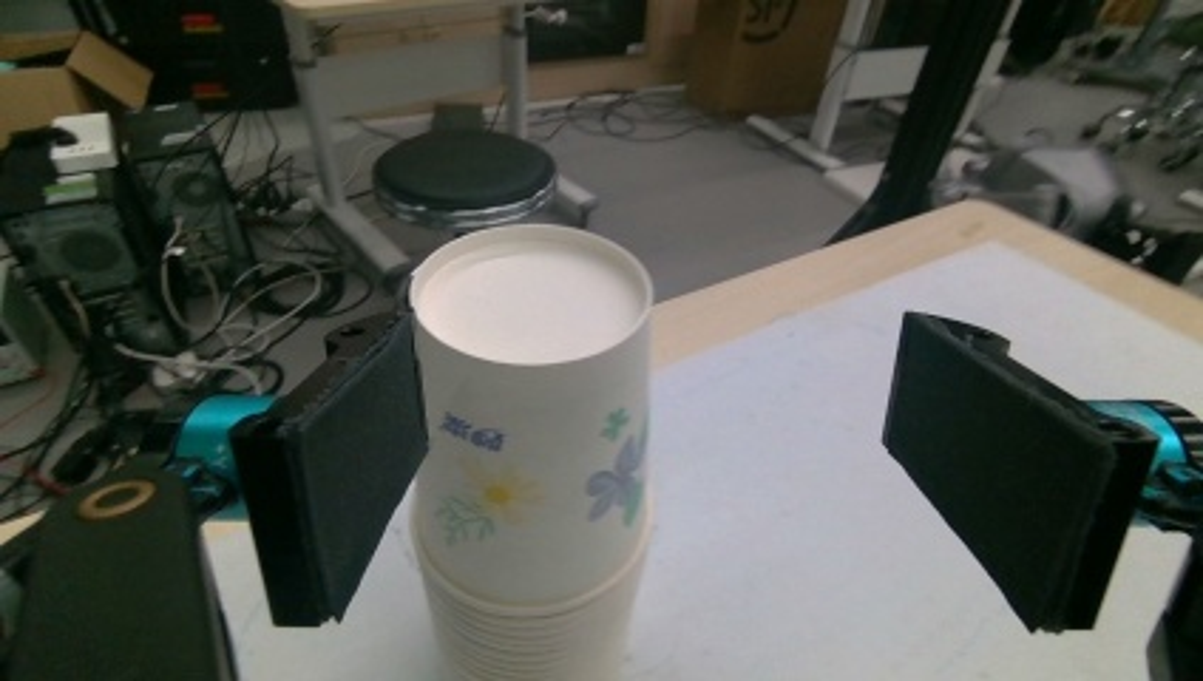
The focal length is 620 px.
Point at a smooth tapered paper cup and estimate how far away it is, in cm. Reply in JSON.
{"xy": [531, 290], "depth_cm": 14.2}
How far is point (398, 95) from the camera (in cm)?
160.8
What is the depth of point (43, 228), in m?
1.022
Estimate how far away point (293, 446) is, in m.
0.065
